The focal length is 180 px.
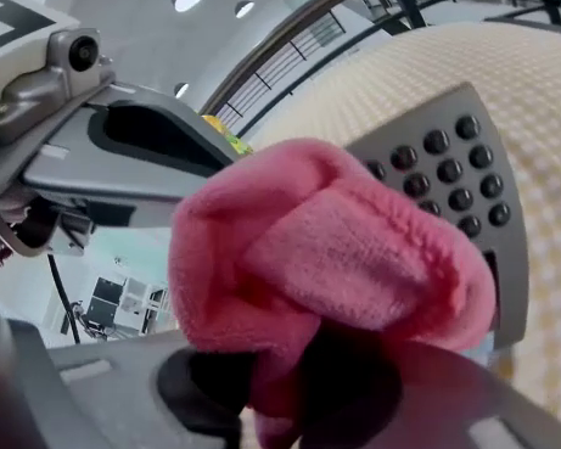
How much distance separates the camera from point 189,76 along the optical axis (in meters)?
4.559

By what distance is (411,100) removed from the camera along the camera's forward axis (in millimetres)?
215

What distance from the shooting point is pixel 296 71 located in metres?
5.296

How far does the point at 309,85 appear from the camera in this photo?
0.573 m

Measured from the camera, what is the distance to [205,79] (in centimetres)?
486.1

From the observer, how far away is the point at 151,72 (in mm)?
3542

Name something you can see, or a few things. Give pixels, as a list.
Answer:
- pink cloth [315,258]

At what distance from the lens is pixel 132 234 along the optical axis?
1.491 meters
